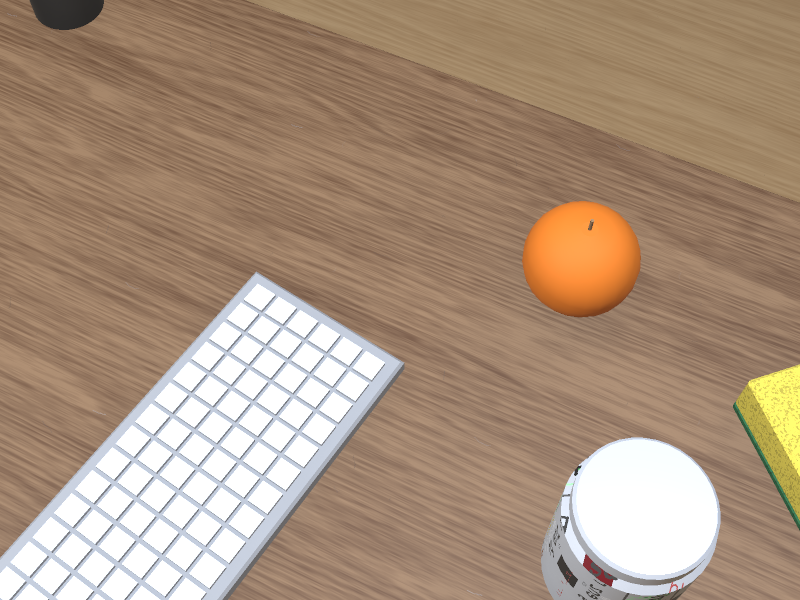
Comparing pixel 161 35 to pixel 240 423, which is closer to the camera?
pixel 240 423

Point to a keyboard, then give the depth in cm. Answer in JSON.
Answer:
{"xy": [206, 459], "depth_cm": 67.8}

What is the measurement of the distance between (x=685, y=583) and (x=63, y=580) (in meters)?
0.367

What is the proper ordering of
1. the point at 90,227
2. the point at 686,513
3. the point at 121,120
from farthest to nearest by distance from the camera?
the point at 121,120
the point at 90,227
the point at 686,513

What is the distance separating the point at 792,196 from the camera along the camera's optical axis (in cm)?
177.7

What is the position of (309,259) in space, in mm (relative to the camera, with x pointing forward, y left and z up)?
(773, 67, 30)

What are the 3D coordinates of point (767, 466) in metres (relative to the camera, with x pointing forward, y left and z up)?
(0.688, -0.243, -0.110)

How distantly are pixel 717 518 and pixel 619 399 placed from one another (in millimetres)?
170

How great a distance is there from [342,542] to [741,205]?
0.400 meters

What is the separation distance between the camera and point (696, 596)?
25.54 inches

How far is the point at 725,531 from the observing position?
670mm

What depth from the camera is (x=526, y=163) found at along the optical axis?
819 mm

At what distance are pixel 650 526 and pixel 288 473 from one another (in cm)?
23.7

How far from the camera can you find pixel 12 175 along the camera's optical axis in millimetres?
810

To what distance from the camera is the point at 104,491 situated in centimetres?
66.4

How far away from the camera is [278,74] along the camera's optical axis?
0.865 meters

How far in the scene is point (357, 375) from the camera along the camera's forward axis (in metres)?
0.709

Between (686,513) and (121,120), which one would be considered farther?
(121,120)
